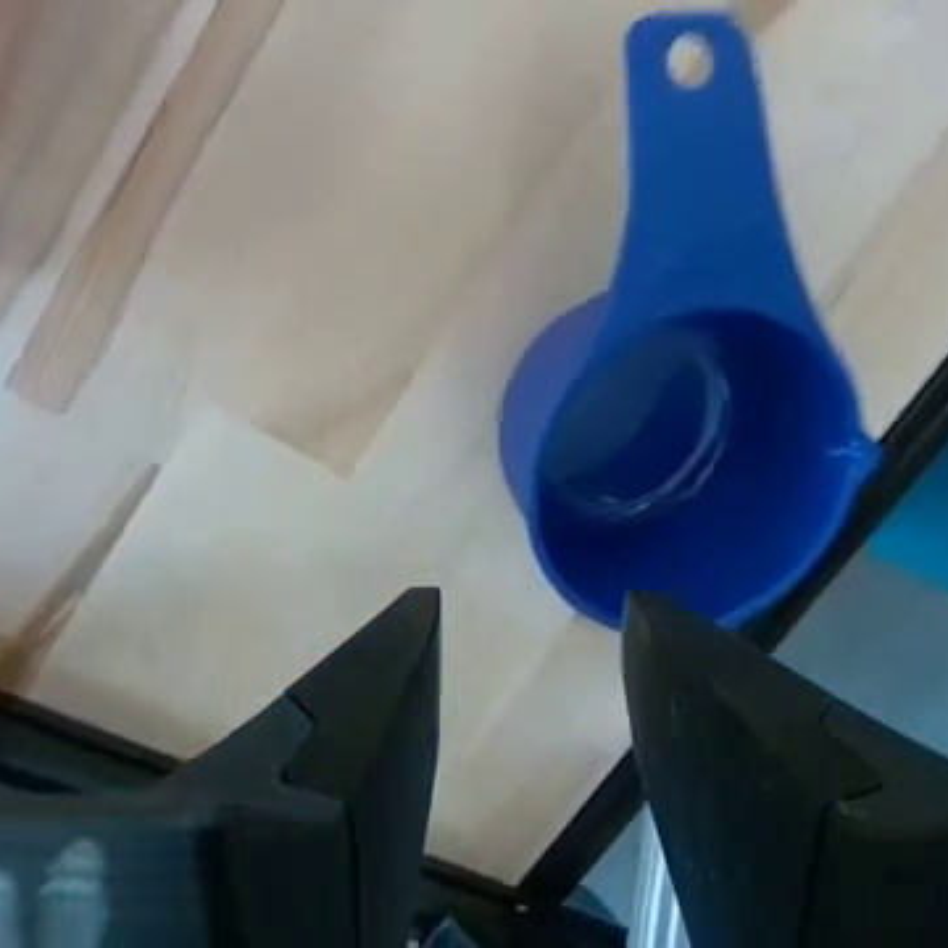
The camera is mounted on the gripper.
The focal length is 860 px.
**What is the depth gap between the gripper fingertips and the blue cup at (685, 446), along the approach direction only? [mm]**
About 145 mm.

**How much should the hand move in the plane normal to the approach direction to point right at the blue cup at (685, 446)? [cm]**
To center the blue cup at (685, 446) on the tool axis, the gripper moves 5.4 cm to the right and 2.1 cm down.

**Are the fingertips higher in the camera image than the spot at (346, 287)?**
No.

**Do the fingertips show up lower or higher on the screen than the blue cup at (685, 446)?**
In the shot, the fingertips appear lower than the blue cup at (685, 446).

